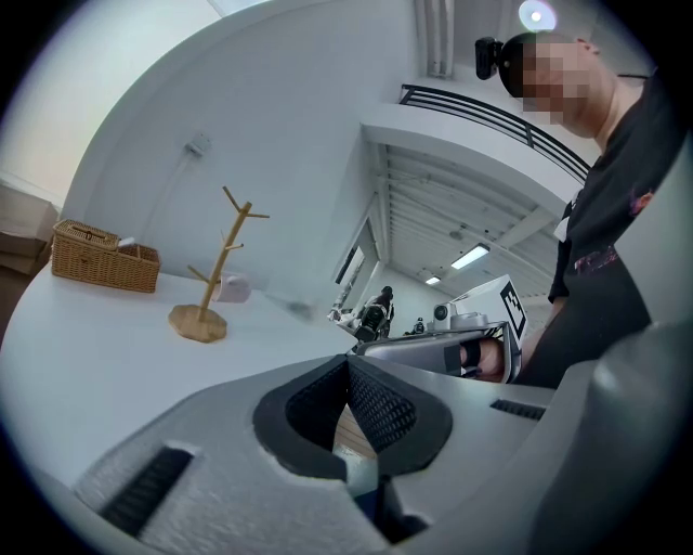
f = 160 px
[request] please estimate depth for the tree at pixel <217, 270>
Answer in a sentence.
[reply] The distance between the lens and the tree at pixel <217, 270> is 33.8 centimetres.
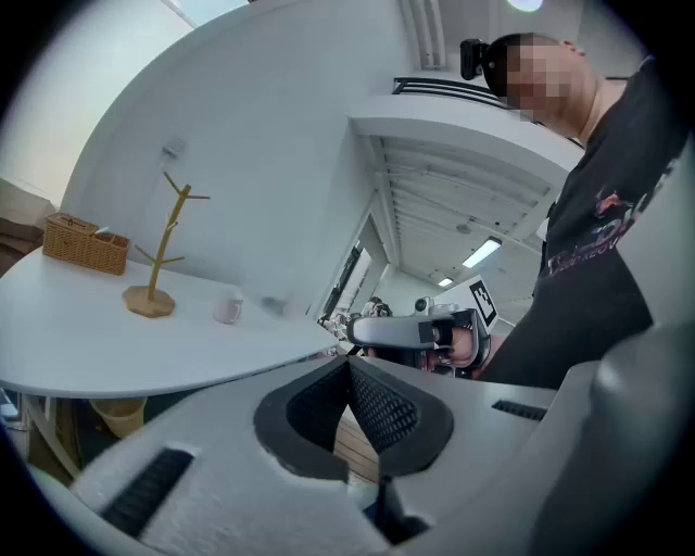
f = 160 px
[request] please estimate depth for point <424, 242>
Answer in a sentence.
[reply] The distance between the lens and point <424, 242> is 329.1 centimetres.
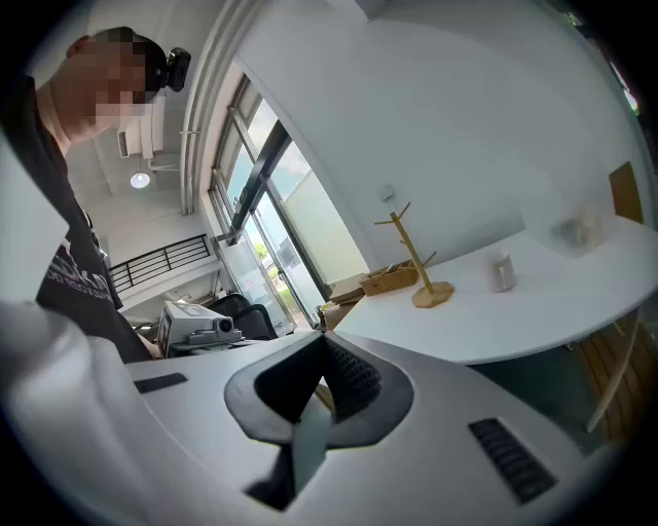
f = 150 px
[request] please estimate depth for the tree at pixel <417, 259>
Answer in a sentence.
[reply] The distance between the lens and the tree at pixel <417, 259> is 49.7 centimetres.
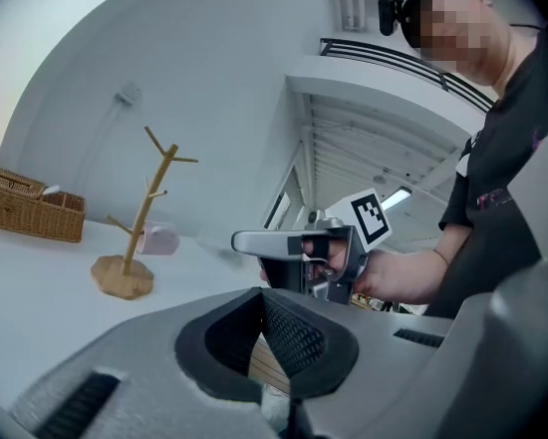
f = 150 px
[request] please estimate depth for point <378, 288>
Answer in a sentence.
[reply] The distance between the lens and point <378, 288> is 18.1 centimetres.
